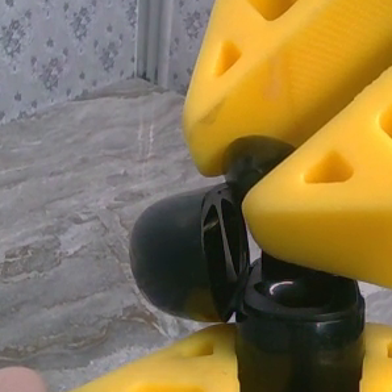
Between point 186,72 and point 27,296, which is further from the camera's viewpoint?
point 186,72

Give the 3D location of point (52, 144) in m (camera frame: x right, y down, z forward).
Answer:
(-0.177, -0.066, 0.687)

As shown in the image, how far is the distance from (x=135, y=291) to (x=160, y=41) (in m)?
0.543

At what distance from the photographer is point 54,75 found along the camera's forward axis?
788mm

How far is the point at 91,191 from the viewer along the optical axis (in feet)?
2.009

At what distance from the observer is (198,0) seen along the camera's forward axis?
838 mm

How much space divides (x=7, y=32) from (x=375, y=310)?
22.13 inches

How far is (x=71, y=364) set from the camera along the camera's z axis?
0.424m

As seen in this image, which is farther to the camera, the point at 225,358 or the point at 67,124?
the point at 67,124

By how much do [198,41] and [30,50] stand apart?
0.884 feet

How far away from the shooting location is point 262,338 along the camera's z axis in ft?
0.239

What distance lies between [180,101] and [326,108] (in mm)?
746

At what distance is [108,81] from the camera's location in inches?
35.00

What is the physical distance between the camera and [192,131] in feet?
0.272

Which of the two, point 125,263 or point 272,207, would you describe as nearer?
point 272,207

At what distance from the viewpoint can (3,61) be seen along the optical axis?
70.9 centimetres

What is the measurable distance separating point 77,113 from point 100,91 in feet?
0.267

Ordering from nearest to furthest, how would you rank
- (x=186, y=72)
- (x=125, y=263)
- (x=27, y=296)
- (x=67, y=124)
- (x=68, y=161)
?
(x=27, y=296) < (x=125, y=263) < (x=68, y=161) < (x=67, y=124) < (x=186, y=72)

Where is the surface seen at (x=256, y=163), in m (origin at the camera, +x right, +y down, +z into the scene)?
(0.009, -0.005, 0.079)

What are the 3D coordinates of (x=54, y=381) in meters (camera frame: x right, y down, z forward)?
(-0.101, 0.136, 0.411)

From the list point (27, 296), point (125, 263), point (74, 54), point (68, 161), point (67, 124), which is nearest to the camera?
point (27, 296)

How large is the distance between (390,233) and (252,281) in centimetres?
2.6

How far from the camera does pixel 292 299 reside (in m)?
0.079
